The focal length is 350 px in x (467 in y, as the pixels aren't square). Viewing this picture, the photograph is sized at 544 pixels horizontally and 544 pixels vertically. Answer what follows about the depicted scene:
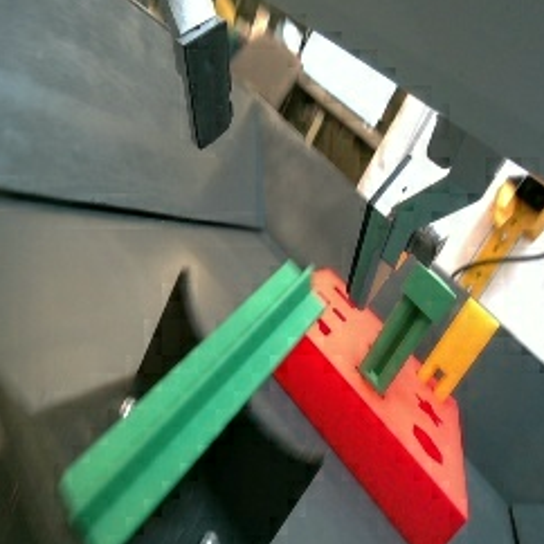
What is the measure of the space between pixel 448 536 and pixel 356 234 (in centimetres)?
37.7

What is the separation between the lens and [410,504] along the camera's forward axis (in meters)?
0.308

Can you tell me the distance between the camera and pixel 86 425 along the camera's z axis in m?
0.192

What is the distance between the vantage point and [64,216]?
0.320 metres

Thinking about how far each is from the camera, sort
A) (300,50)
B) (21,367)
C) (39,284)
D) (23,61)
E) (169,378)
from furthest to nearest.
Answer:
(300,50), (23,61), (39,284), (21,367), (169,378)

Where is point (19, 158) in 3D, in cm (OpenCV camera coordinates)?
(-21.8, -7.3, 29.3)

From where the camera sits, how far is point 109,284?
0.973 ft

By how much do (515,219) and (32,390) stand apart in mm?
653

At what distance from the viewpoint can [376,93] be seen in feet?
5.831

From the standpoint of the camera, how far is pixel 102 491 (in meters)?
0.142

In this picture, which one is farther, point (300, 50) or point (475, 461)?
point (300, 50)

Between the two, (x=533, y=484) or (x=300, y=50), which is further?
(x=300, y=50)

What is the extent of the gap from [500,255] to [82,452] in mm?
610

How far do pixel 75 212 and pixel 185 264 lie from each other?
0.393ft

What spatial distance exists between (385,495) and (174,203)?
0.346 meters

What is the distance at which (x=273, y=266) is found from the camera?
22.74 inches

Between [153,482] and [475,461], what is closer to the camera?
[153,482]

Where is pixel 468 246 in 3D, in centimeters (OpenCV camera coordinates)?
(33.1, -3.3, 59.4)

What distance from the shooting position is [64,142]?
33.0 cm

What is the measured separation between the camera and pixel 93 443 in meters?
0.188

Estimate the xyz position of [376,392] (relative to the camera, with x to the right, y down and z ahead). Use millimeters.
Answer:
(103, 89, 348)

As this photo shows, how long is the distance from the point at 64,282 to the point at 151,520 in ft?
0.519

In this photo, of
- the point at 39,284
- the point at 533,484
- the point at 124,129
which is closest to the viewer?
the point at 39,284
